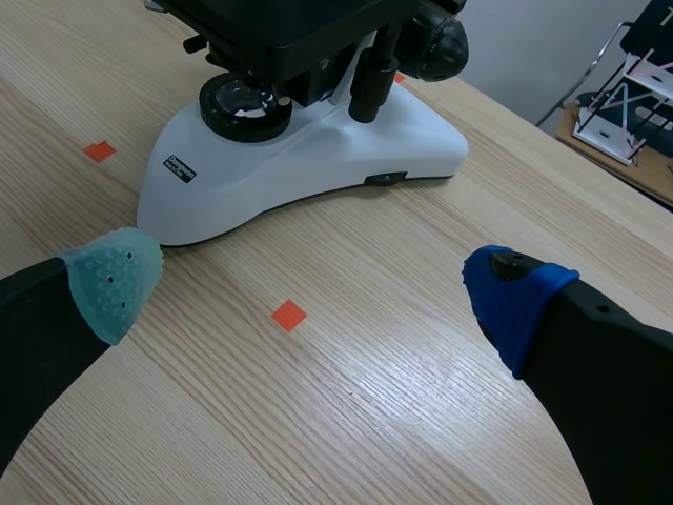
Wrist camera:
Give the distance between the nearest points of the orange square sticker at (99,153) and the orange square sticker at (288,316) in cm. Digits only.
19.6
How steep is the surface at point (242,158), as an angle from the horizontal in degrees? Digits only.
28
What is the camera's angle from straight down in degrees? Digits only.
33
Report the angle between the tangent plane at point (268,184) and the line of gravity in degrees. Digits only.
7
